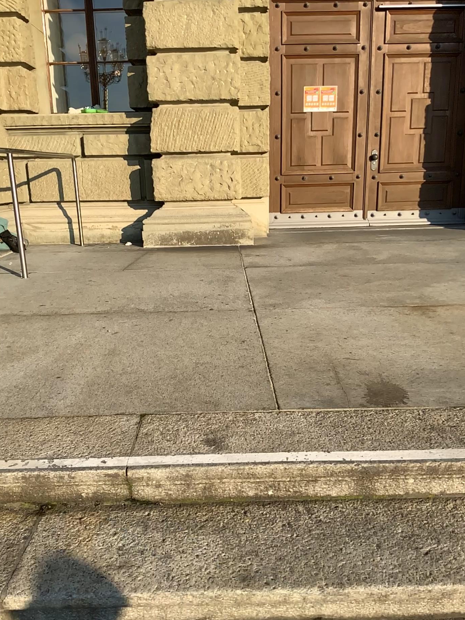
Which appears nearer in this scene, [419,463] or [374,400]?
[419,463]

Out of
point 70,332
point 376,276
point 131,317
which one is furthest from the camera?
point 376,276

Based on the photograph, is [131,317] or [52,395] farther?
[131,317]

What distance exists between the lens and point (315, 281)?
150 inches

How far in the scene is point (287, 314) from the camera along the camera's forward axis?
3021mm

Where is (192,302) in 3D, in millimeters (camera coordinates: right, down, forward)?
(-253, -49, 3336)

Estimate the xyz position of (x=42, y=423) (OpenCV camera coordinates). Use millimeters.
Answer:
(-635, 379, 1791)

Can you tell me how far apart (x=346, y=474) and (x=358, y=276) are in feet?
8.25

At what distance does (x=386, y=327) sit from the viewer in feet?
9.00

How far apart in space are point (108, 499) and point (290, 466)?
0.55 metres

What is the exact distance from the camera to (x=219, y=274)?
4.15 m

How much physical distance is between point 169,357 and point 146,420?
1.99 feet

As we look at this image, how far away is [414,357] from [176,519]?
4.26 ft

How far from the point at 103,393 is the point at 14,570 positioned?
0.77 metres

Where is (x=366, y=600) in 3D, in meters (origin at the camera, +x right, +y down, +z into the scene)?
(0.33, 0.72, 1.33)

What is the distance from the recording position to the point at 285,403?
191cm

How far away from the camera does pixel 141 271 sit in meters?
4.32

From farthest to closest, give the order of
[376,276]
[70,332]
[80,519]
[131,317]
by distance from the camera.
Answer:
[376,276] > [131,317] > [70,332] > [80,519]

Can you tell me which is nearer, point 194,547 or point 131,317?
point 194,547

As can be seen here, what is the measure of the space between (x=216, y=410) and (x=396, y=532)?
0.69 meters

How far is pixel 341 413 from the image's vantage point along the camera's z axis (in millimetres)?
1821

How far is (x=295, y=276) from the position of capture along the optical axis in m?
4.00

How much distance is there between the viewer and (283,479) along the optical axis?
5.17 feet
